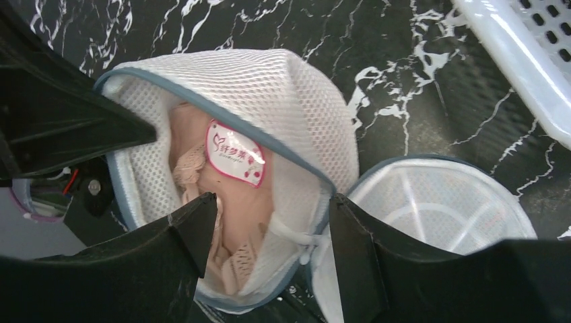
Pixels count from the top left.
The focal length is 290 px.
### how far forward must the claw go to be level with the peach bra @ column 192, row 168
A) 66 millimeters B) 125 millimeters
A

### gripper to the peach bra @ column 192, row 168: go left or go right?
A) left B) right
A

